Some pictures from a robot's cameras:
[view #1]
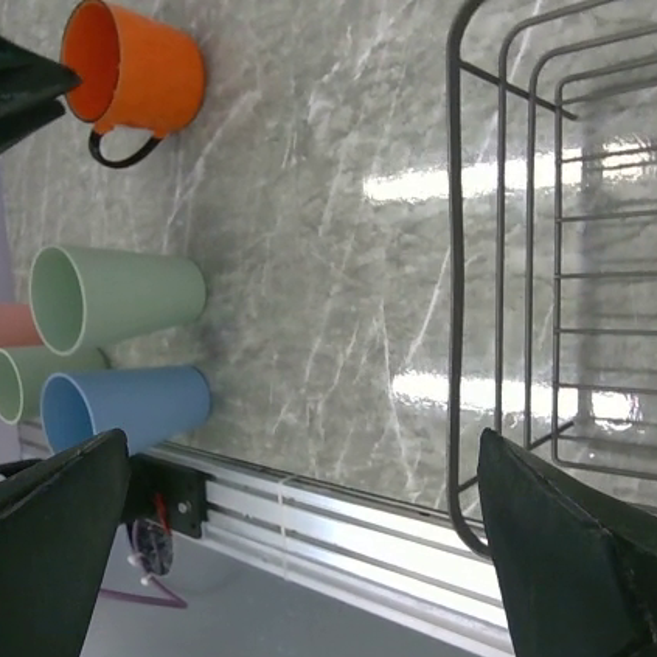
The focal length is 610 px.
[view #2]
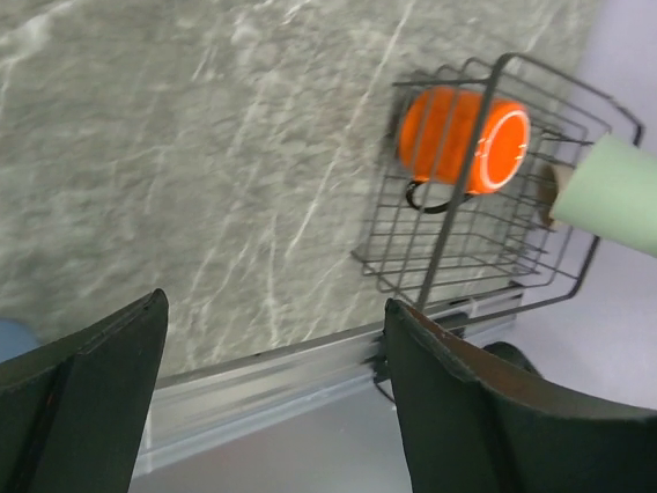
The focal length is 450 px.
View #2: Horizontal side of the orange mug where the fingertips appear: left
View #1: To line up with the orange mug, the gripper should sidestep left.
